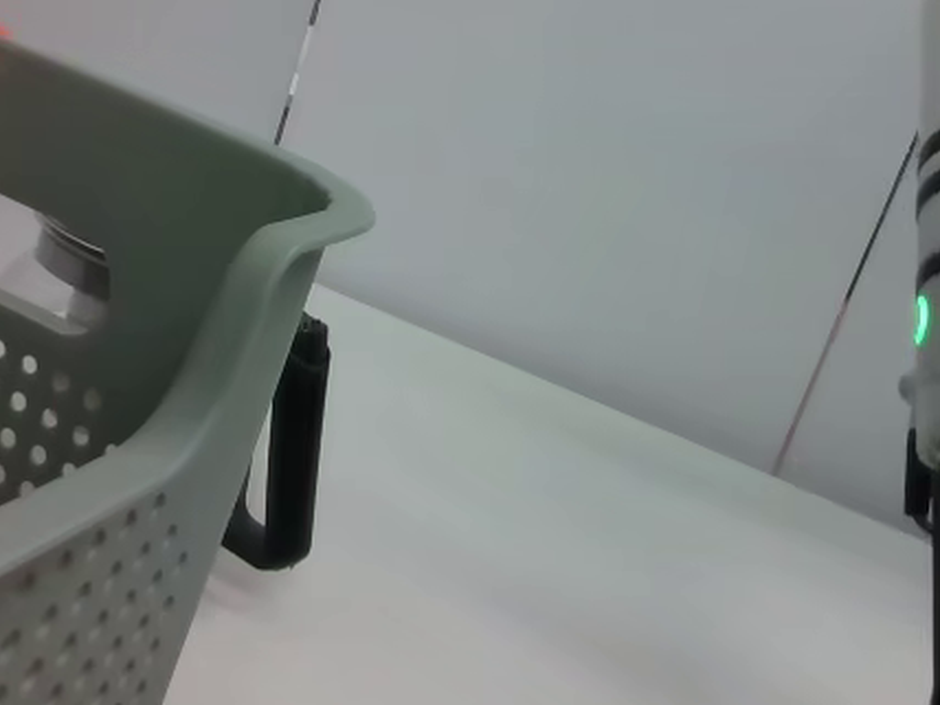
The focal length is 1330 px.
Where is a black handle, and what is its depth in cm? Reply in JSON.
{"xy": [277, 543], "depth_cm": 47.4}
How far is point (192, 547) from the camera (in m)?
0.27
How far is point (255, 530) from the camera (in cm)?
48.4
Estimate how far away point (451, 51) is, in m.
0.85
